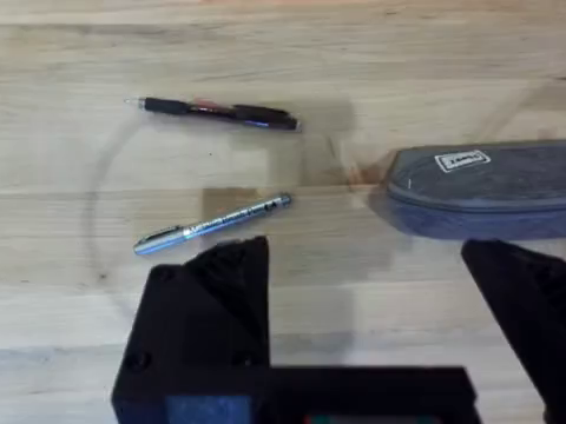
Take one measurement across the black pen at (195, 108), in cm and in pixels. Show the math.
True span ≈ 13.5 cm
Opposite edges: (138, 101), (297, 121)
Span in the image = √((297 - 138)² + (121 - 101)²) = 160 px
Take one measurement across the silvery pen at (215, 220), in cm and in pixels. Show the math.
True span ≈ 14.5 cm
Opposite edges: (133, 248), (291, 196)
Span in the image = √((291 - 133)² + (248 - 196)²) = 166 px
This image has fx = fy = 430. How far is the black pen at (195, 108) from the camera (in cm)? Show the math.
Depth = focal length · true span / span in the image = 430 · 13.5 / 160 = 36.3 cm
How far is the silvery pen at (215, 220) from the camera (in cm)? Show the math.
Depth = focal length · true span / span in the image = 430 · 14.5 / 166 = 37.6 cm
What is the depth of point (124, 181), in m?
0.371
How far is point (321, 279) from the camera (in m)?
0.393
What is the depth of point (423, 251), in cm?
39.6
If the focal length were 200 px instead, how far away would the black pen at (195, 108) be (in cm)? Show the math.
Depth = focal length · true span / span in the image = 200 · 13.5 / 160 = 16.9 cm
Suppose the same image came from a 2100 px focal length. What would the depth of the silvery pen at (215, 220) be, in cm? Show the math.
Depth = focal length · true span / span in the image = 2100 · 14.5 / 166 = 183.4 cm
